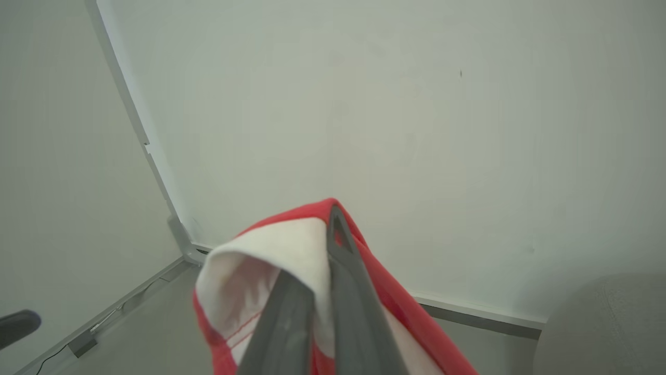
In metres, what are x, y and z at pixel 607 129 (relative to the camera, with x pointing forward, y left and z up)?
(0.353, -0.417, 0.115)

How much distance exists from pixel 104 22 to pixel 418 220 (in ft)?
3.24

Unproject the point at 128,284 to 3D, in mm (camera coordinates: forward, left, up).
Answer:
(783, 661, -252)

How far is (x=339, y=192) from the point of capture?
627mm

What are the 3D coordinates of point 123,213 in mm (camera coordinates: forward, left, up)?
(751, 646, -24)

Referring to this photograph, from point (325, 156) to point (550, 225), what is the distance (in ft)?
1.55

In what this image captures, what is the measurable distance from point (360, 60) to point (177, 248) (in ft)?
2.92

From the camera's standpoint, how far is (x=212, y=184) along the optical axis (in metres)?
0.85

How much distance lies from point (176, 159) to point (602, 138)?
1.11m

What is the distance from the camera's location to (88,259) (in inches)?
26.85

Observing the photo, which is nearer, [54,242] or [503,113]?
[503,113]

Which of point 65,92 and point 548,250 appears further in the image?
point 65,92

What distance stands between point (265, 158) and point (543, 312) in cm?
75.9

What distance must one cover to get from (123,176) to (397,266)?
2.781 feet

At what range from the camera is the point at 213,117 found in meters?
0.72

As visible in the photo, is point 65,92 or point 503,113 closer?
point 503,113

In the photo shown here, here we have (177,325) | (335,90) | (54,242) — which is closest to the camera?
(335,90)

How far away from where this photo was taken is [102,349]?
2.367 ft

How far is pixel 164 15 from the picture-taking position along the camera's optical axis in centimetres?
63.4

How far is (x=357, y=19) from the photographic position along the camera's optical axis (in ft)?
1.47

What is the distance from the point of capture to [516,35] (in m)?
0.36

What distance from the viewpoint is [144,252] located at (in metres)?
0.82

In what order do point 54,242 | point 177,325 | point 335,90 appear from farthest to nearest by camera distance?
1. point 177,325
2. point 54,242
3. point 335,90
